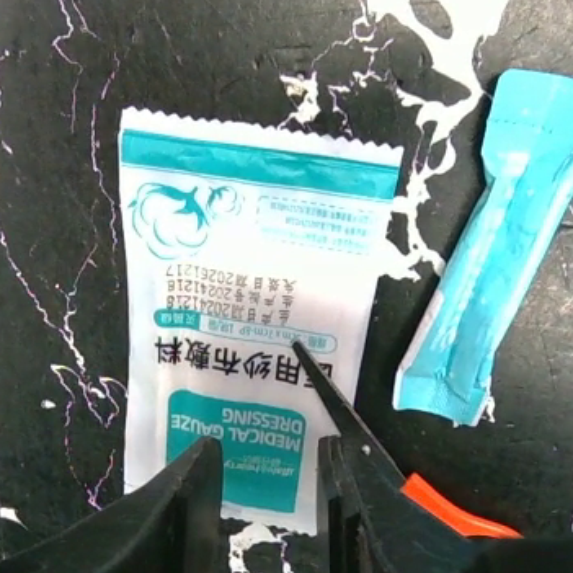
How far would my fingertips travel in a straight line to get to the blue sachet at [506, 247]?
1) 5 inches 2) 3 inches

2

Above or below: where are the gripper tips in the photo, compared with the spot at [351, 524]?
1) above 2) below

1

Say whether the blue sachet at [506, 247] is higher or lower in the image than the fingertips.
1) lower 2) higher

2

